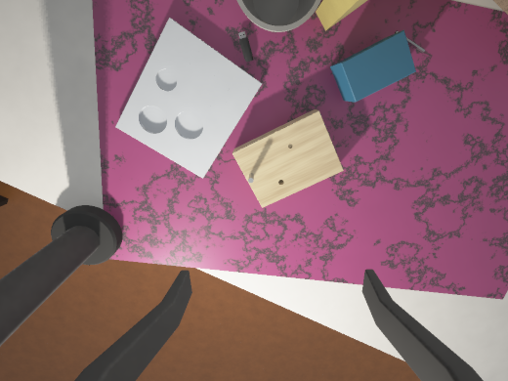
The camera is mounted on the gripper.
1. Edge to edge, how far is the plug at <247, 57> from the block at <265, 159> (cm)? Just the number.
8.8
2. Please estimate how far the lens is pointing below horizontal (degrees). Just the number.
69
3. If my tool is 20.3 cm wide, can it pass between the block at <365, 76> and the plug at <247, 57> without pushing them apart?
No
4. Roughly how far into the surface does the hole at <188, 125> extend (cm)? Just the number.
0.5
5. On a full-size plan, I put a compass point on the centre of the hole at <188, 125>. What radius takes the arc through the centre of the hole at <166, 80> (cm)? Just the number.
5.9
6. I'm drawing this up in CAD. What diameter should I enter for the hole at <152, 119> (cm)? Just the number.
3.6
